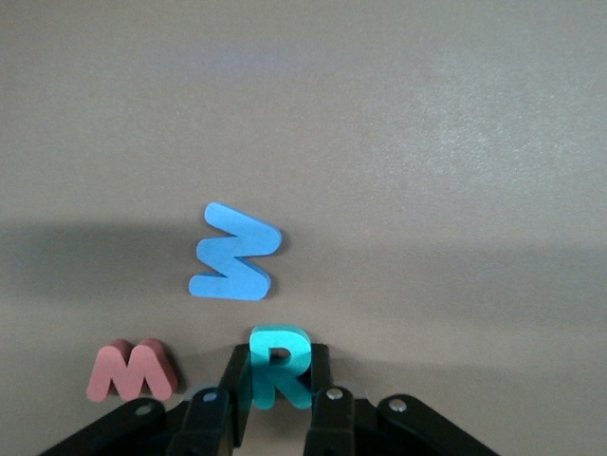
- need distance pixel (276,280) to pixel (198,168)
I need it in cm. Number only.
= 5.6
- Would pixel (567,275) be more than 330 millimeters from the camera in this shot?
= nope
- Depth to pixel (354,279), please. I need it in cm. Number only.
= 15.4
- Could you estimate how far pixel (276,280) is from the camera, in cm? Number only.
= 15.5
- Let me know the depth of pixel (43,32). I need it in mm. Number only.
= 147
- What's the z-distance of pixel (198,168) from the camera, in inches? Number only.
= 5.9
